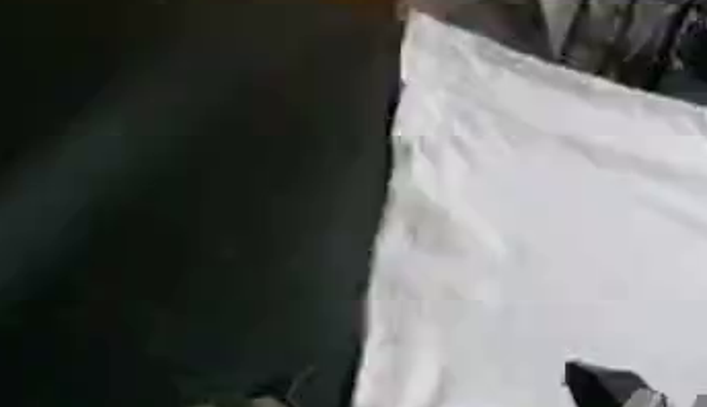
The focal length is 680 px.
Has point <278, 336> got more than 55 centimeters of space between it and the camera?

No

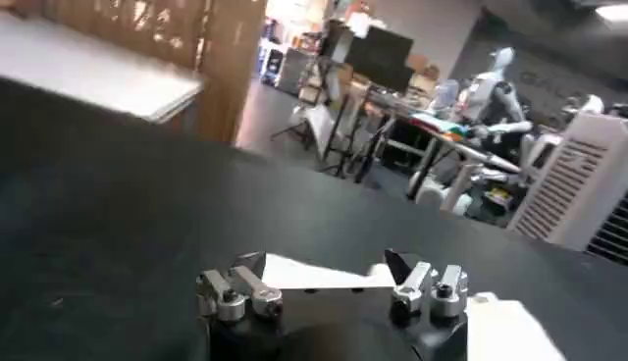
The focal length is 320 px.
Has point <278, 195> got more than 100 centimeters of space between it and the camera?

No

